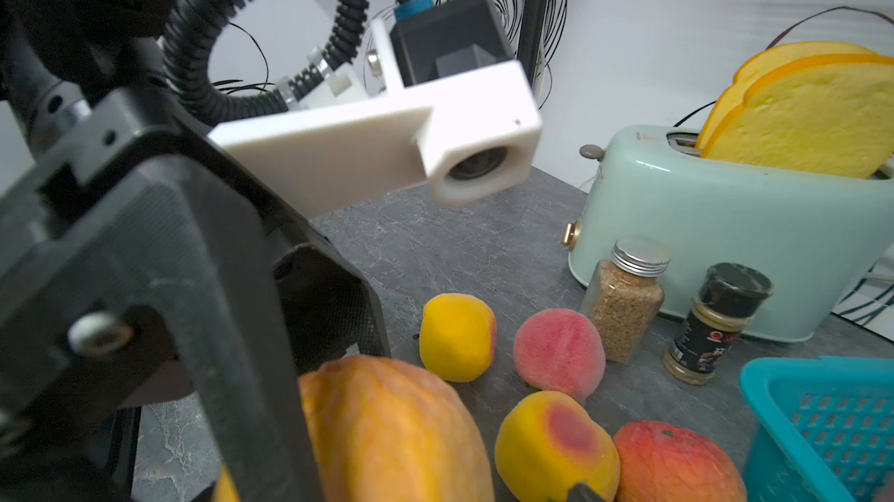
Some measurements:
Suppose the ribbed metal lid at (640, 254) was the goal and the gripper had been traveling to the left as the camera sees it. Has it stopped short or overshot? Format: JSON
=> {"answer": "overshot"}
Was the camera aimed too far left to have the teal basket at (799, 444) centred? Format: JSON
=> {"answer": "yes"}
